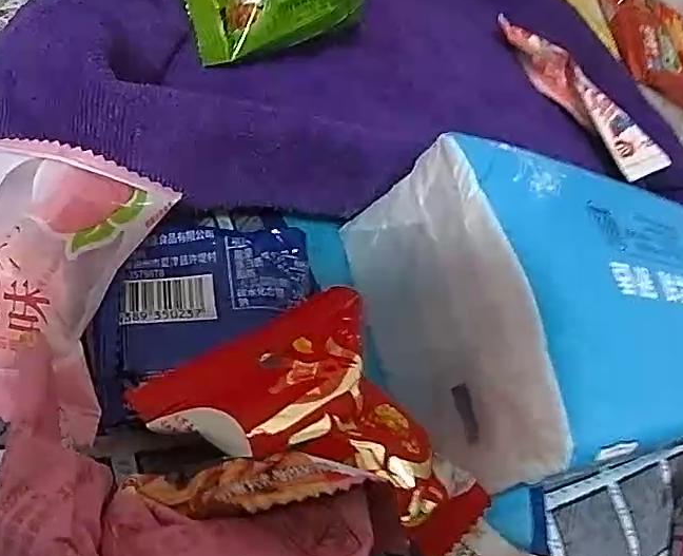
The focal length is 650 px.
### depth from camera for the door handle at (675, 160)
door handle not visible

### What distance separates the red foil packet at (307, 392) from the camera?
0.123 meters

